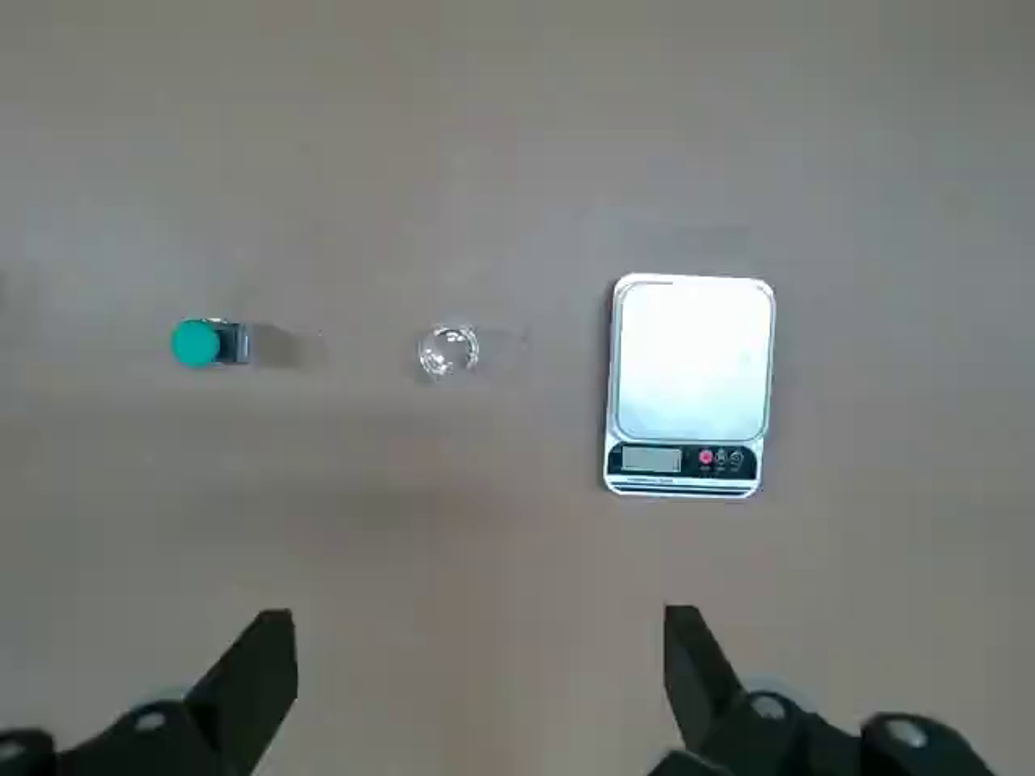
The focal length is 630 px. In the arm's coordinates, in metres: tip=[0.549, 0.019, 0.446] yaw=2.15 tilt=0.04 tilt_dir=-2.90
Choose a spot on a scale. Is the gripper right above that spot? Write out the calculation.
Scale: at (691, 338)
Where the gripper would land: (505, 414)
Error right in the picture ≈ 0.166 m
Error up in the picture ≈ 0.069 m
Picture right, in the arm's axes = (cos(yaw), sin(yaw)) = (cos(2.15), sin(2.15)) = (-0.547, 0.837)
Picture up, in the arm's axes = (-sin(yaw), cos(yaw)) = (-0.837, -0.547)
Move = error right × picture right + error up × picture up = 0.166 × (-0.547, 0.837) + 0.069 × (-0.837, -0.547) = (-0.149, 0.101) m
Target = tip + move = (0.549, 0.019) + (-0.149, 0.101) = (0.400, 0.120) m
Distance to move = √((-0.149)² + 0.101²) = 0.180 m
Lined up (within 0.02 m)? 0.180 ≥ 0.02, so no
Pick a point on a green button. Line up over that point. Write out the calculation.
Green button: at (196, 340)
Where the gripper would land: (505, 414)
Error right in the picture ≈ -0.251 m
Error up in the picture ≈ 0.072 m
Picture right, in the arm's axes = (cos(yaw), sin(yaw)) = (cos(2.15), sin(2.15)) = (-0.547, 0.837)
Picture up, in the arm's axes = (-sin(yaw), cos(yaw)) = (-0.837, -0.547)
Move = error right × picture right + error up × picture up = -0.251 × (-0.547, 0.837) + 0.072 × (-0.837, -0.547) = (0.077, -0.249) m
Target = tip + move = (0.549, 0.019) + (0.077, -0.249) = (0.626, -0.230) m
Distance to move = √(0.077² + (-0.249)²) = 0.261 m
Lined up before moving (within 0.02 m)? 0.261 ≥ 0.02, so no
